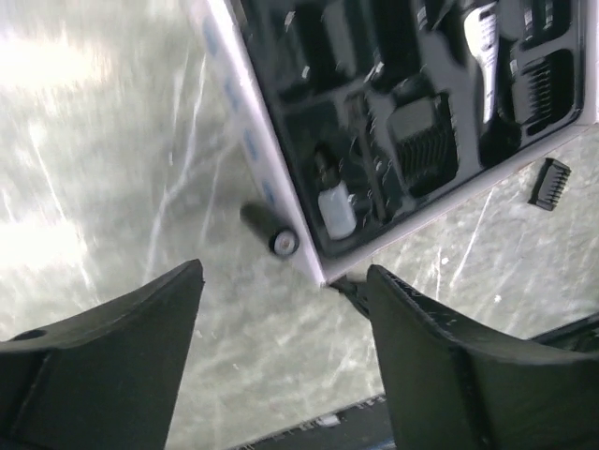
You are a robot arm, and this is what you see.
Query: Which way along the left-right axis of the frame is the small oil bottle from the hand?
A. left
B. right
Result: B.
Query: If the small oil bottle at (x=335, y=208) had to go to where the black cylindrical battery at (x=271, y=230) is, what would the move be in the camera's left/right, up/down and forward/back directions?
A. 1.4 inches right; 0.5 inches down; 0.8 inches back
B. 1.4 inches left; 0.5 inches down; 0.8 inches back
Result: B.
